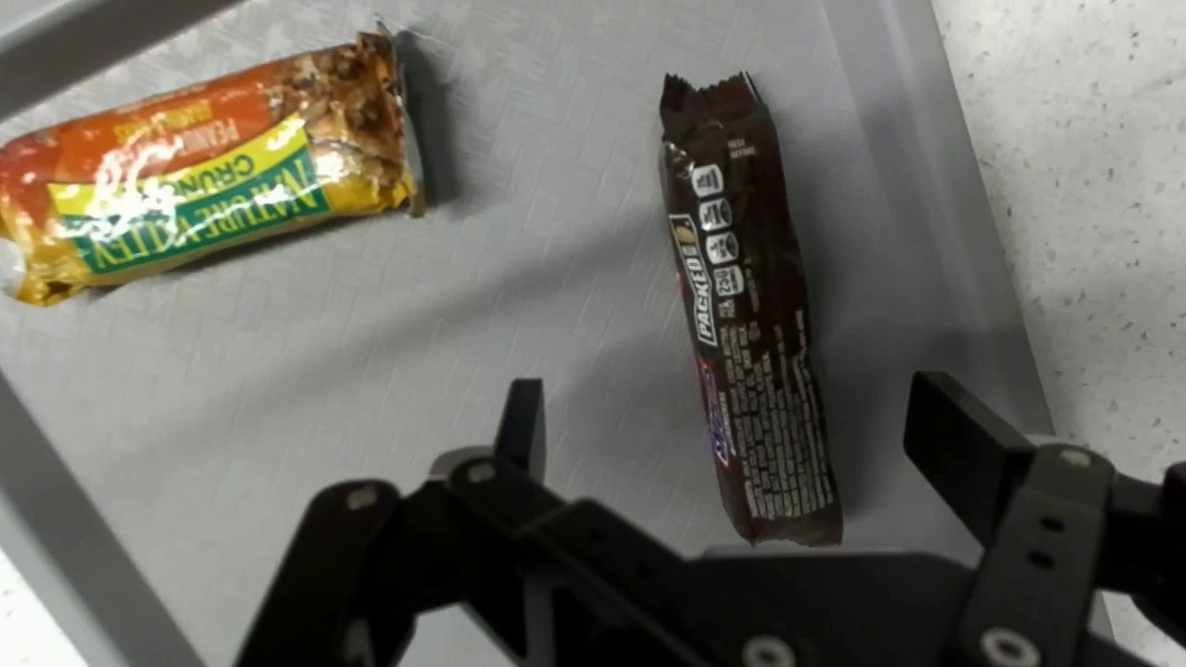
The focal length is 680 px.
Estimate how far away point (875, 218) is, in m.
0.198
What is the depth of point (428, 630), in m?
0.234
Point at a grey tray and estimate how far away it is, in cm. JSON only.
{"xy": [278, 371], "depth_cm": 20.9}
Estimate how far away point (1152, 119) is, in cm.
19.4
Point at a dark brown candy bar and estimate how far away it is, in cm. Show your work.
Location: (735, 242)
Opposite edges: (688, 322), (806, 299)
Size in pixels = √((806 − 688)² + (322 − 299)²) = 120 px
Physical size ≈ 3.2 cm
Distance = focal length × physical size / size in pixels = 680 × 3.2 / 120 = 18.1 cm
